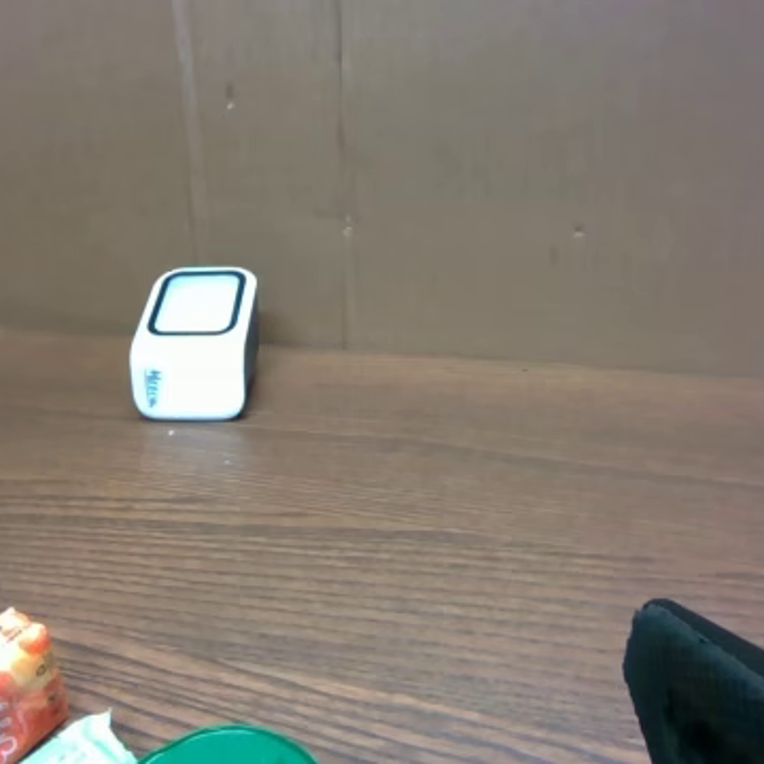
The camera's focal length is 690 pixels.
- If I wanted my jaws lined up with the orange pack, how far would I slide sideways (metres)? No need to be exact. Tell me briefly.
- 0.11 meters left, roughly.
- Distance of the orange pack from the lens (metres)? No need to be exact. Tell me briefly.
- Depth: 0.27 meters.
